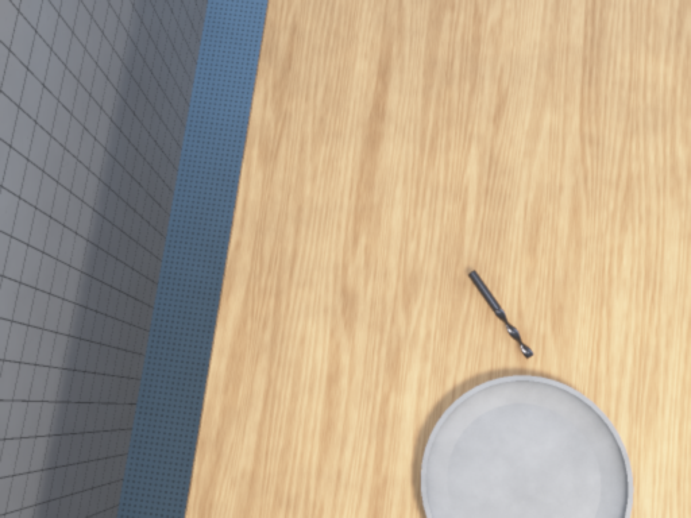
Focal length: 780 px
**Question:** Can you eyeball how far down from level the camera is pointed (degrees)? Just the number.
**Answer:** 79

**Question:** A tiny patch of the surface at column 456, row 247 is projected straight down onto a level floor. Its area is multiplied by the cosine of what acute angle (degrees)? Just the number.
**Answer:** 0

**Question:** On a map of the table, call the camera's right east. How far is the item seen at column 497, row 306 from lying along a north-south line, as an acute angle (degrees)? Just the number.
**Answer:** 29

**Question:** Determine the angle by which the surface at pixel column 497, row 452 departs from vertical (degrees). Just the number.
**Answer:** 90

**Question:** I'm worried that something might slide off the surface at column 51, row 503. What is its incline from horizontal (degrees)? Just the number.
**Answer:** 90

